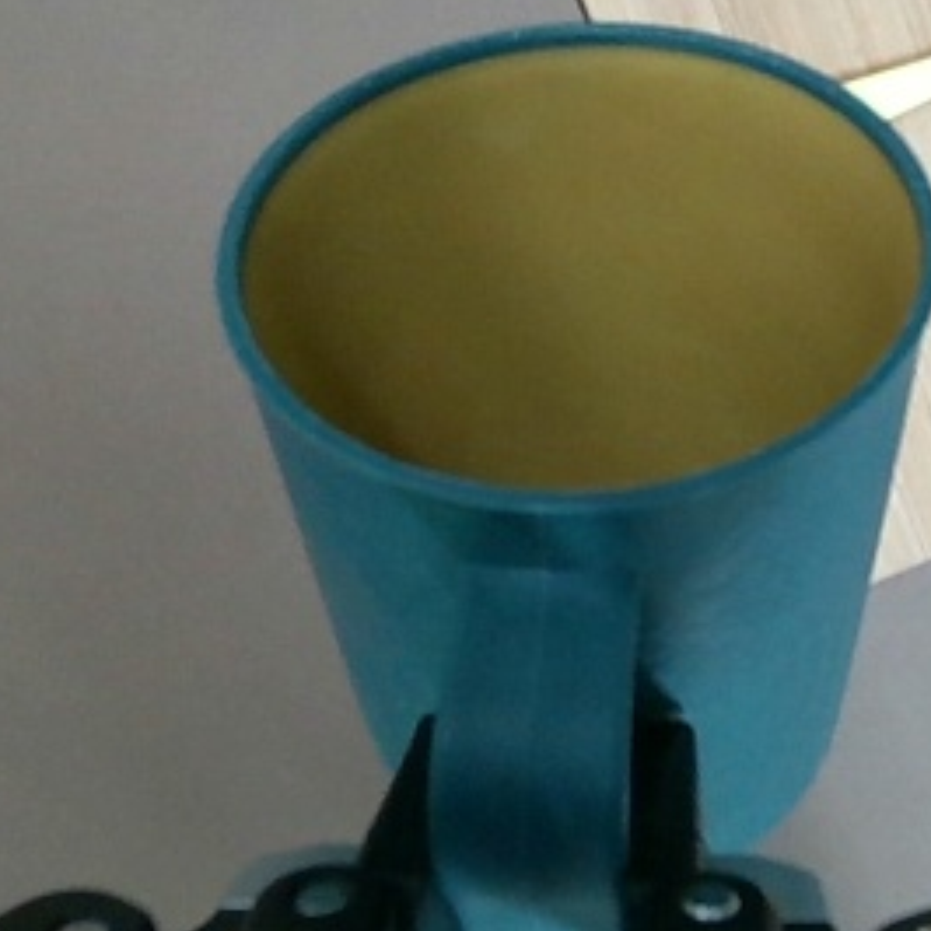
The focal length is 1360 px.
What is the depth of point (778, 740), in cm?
17.0
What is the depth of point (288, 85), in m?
0.49
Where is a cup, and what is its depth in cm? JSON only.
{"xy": [582, 288], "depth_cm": 20.6}
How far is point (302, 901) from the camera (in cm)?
11.8
